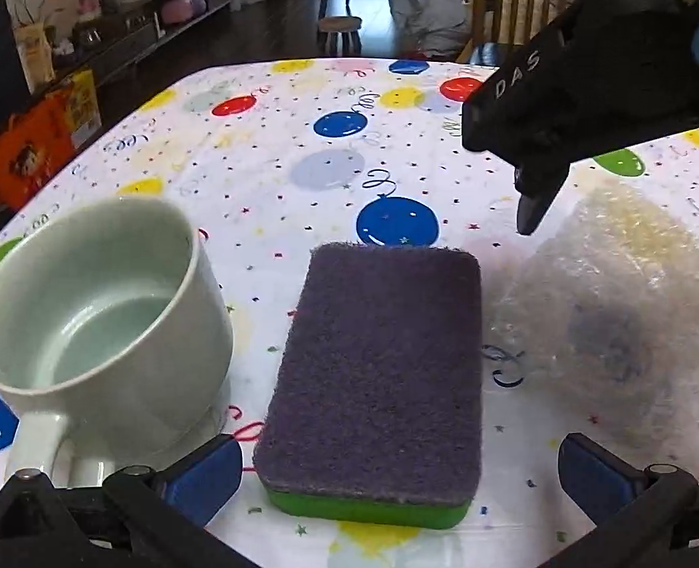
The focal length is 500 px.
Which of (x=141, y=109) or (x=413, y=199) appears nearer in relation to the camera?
(x=413, y=199)

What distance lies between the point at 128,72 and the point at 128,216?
2998 millimetres

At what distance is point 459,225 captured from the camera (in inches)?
10.22

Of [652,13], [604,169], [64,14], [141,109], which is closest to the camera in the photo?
[652,13]

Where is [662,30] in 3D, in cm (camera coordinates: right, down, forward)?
(7.6, -6.6, 9.6)

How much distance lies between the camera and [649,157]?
0.313m

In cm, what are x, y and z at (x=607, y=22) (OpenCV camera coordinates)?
(6.2, -6.7, 10.1)

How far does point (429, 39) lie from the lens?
2121 mm

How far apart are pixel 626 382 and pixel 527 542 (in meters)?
0.083

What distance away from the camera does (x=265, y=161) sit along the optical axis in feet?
1.052

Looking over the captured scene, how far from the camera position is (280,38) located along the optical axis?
298.9 cm

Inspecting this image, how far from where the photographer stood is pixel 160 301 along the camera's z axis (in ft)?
0.622

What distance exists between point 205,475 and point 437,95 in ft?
1.174

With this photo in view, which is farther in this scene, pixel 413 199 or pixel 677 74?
pixel 413 199

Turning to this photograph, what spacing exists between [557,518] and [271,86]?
1.324 feet

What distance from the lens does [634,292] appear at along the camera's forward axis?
0.709 feet

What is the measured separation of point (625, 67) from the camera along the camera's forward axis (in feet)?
0.360

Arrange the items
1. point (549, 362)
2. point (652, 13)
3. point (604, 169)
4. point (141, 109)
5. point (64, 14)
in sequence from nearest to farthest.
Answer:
point (652, 13) → point (549, 362) → point (604, 169) → point (141, 109) → point (64, 14)

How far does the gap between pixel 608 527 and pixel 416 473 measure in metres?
0.076

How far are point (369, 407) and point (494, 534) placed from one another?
0.060 m

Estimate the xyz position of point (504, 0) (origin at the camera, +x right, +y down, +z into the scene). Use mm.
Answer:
(485, -954, 1410)

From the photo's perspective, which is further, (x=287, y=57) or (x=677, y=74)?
(x=287, y=57)

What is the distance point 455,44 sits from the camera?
2.075 meters
